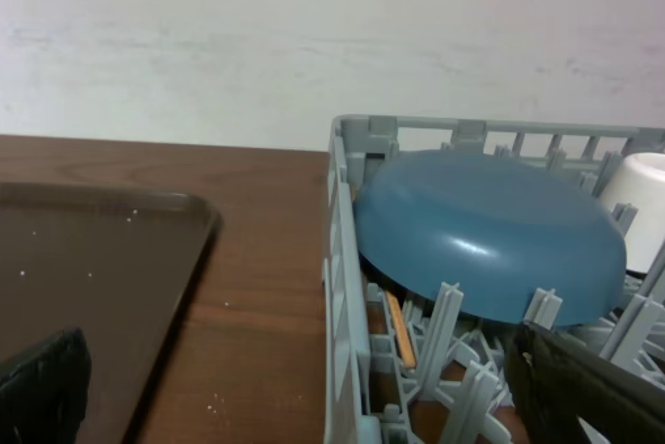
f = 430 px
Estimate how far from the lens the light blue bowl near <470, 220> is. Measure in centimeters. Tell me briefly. Looks like 27 centimeters.
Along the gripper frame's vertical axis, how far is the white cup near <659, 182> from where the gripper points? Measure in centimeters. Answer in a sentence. In the tool frame, the vertical correction needed to align with the white cup near <659, 182> is 5 centimeters down.
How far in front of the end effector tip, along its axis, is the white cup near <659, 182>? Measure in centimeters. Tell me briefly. About 24 centimeters along the axis.
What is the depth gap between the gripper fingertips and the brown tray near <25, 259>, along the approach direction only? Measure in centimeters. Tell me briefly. About 25 centimeters, forward only.
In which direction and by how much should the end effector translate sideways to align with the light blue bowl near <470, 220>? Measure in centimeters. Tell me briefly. Should be 11 centimeters to the right.
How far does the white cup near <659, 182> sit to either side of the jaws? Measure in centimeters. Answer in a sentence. That's 28 centimeters to the right.
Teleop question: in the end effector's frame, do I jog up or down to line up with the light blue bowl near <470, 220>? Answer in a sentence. Shift down.
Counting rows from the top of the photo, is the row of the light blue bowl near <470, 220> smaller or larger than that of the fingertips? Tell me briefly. The row number is smaller for the light blue bowl near <470, 220>.
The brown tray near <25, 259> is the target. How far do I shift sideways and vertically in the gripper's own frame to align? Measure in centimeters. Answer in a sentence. Go 24 centimeters to the left and 13 centimeters down.
